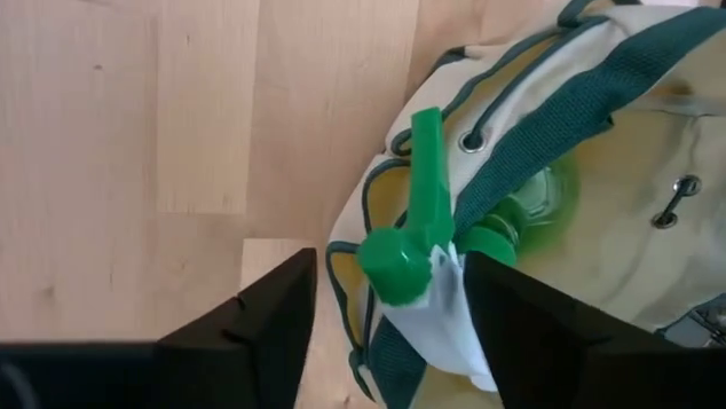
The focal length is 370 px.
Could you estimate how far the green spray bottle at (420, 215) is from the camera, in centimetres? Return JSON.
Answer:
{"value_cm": 10.0}
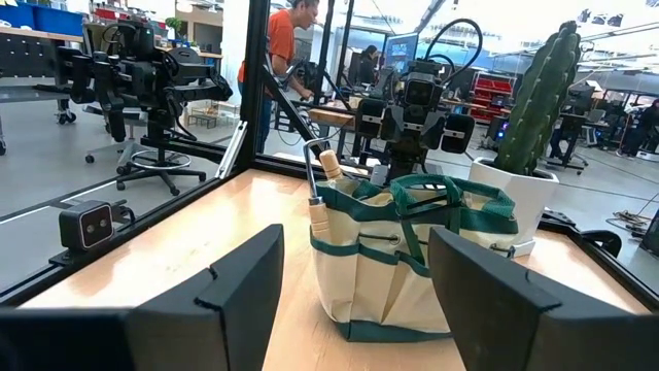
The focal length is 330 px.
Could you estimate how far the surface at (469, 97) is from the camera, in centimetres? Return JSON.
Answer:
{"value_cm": 495.6}
